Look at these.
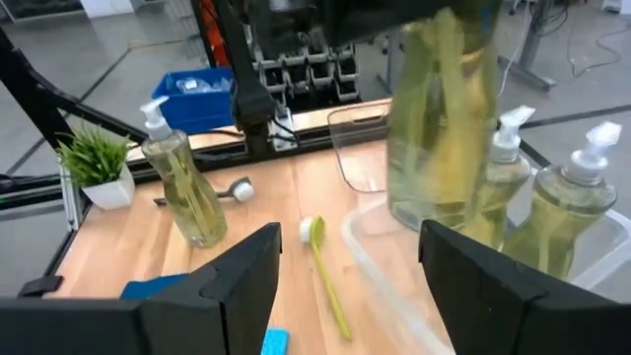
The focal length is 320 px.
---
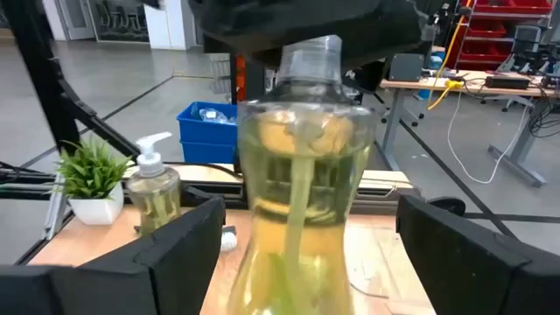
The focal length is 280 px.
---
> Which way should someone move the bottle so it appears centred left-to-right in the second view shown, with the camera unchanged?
right
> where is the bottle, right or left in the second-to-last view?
left
